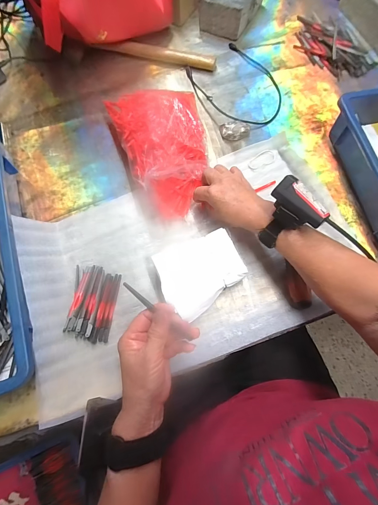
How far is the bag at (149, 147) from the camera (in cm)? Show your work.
Endpoints: (139, 91), (183, 218)
Actual span ≈ 23.3 cm
Apparent span = sqrt((183 - 139)^2 + (218 - 91)^2) = 134 px
Focal length ≈ 260 px
Distance = focal length * actual span / apparent span = 260 * 23.3 / 134 = 45.2 cm
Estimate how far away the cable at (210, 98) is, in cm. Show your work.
Endpoints: (188, 66), (257, 127)
Actual span ≈ 19.0 cm
Apparent span = sqrt((257 - 188)^2 + (127 - 66)^2) = 92 px
Distance = focal length * actual span / apparent span = 260 * 19.0 / 92 = 53.7 cm
